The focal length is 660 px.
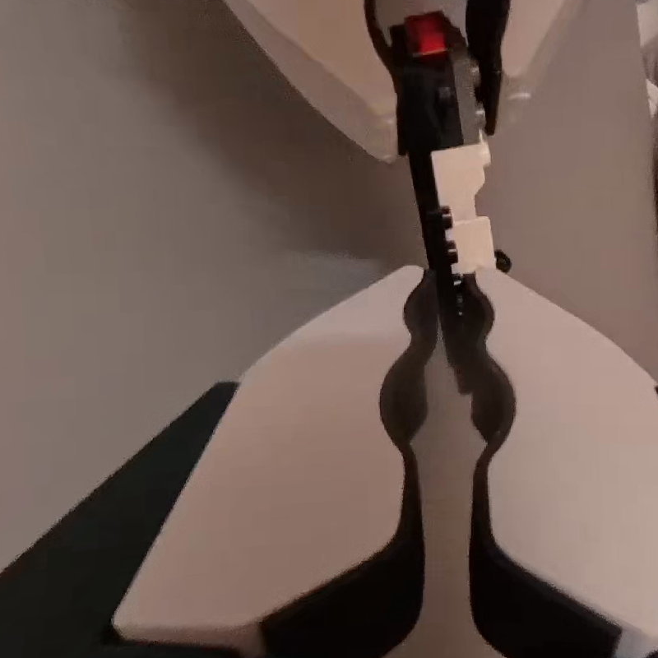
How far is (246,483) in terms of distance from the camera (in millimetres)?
82

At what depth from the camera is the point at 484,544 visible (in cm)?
7.0

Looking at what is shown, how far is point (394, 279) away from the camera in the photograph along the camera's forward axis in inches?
4.66

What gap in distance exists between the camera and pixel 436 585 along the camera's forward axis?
211 mm

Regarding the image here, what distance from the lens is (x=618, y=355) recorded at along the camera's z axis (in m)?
0.095

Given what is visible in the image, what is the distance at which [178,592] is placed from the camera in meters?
0.070

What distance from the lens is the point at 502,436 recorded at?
87mm
